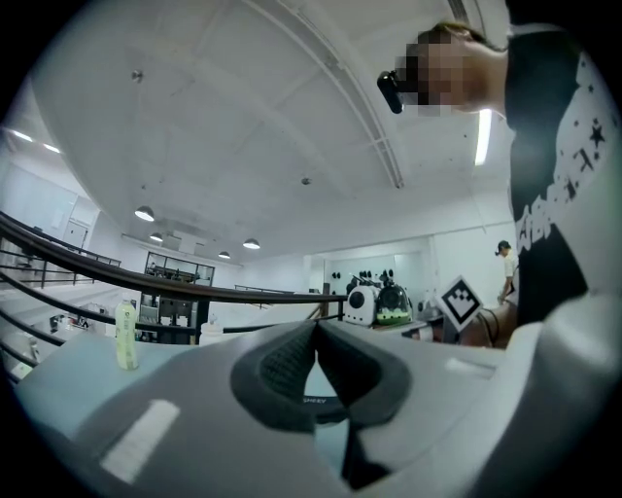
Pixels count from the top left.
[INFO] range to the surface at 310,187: 3.76m
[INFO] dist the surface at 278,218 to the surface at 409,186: 4.30m
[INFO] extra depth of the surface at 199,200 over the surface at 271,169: 0.89m
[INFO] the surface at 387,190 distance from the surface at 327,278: 3.91m
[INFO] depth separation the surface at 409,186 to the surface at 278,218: 2.28m
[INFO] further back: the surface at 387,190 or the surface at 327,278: the surface at 327,278
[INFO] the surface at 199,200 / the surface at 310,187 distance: 3.74m
